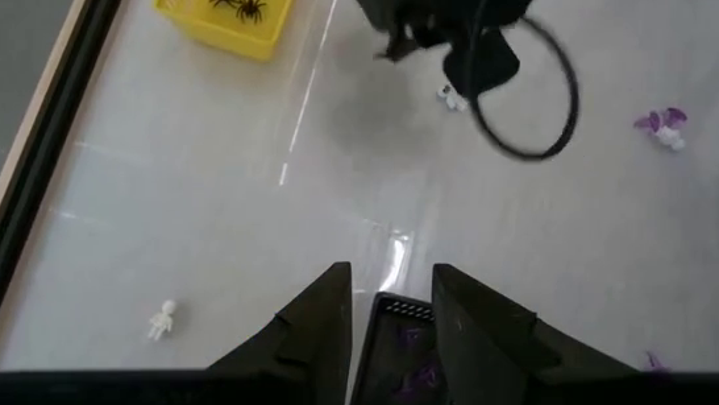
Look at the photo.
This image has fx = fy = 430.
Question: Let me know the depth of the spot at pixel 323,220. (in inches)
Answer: 16.1

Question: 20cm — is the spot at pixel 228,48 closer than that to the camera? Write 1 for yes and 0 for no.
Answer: 0

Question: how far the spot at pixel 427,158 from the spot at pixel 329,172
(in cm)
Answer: 10.0

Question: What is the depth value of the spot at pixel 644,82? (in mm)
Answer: 490

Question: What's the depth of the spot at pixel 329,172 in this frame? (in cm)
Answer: 41.9

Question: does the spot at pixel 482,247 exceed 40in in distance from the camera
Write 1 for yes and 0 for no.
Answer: 0

